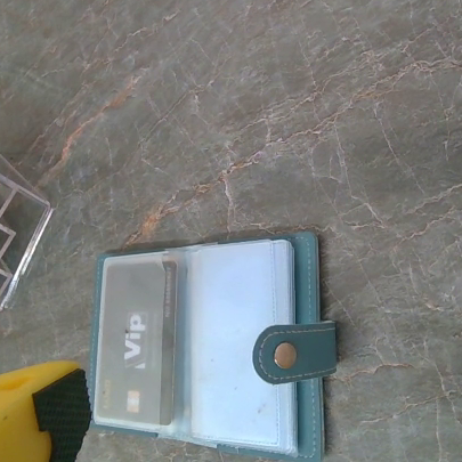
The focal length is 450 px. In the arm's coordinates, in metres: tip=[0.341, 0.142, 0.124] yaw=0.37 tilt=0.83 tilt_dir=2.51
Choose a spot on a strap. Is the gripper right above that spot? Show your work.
Strap: at (298, 354)
Where the gripper would land: (429, 347)
Gap right in the picture: about -0.041 m
Gap up in the picture: about -0.001 m
Picture right, in the arm's axes = (cos(yaw), sin(yaw)) = (cos(0.37), sin(0.37)) = (0.932, 0.362)
Picture up, in the arm's axes = (-sin(yaw), cos(yaw)) = (-0.362, 0.932)
Move = gap right * picture right + gap up * picture up = -0.041 * (0.932, 0.362) + (-0.001) * (-0.362, 0.932) = (-0.038, -0.016) m
Goal = tip + move = (0.341, 0.142) + (-0.038, -0.016) = (0.303, 0.126) m
Length of the move = sqrt((-0.038)^2 + (-0.016)^2) = 0.041 m
Lined up (within 0.02 m)? 0.041 >= 0.02, so no
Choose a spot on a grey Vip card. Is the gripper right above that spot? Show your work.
Grey Vip card: at (138, 343)
Where the gripper would land: (429, 347)
Gap right in the picture: about -0.157 m
Gap up in the picture: about -0.002 m
Picture right, in the arm's axes = (cos(yaw), sin(yaw)) = (cos(0.37), sin(0.37)) = (0.932, 0.362)
Picture up, in the arm's axes = (-sin(yaw), cos(yaw)) = (-0.362, 0.932)
Move = gap right * picture right + gap up * picture up = -0.157 * (0.932, 0.362) + (-0.002) * (-0.362, 0.932) = (-0.146, -0.059) m
Goal = tip + move = (0.341, 0.142) + (-0.146, -0.059) = (0.195, 0.083) m
Length of the move = sqrt((-0.146)^2 + (-0.059)^2) = 0.157 m
Lined up (within 0.02 m)? 0.157 >= 0.02, so no
